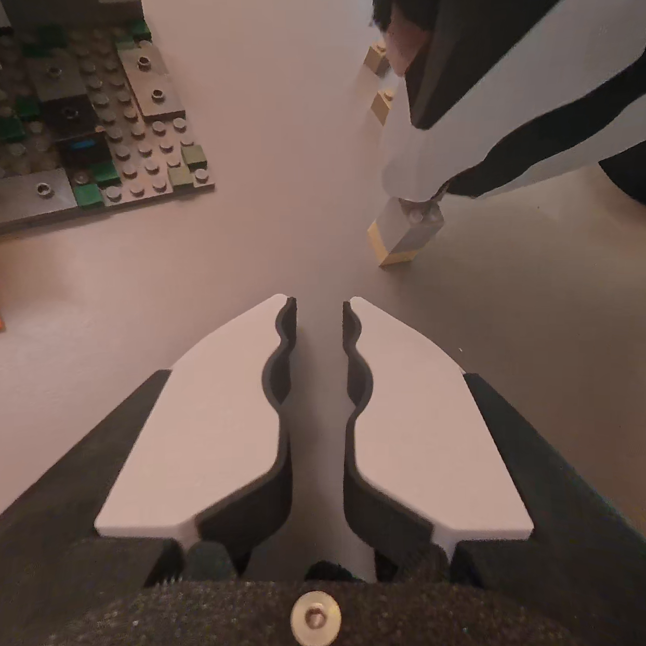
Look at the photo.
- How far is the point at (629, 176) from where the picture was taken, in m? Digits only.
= 0.223
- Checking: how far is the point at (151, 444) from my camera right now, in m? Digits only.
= 0.075
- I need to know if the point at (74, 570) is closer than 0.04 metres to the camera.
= No.
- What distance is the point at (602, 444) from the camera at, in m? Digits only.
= 0.173
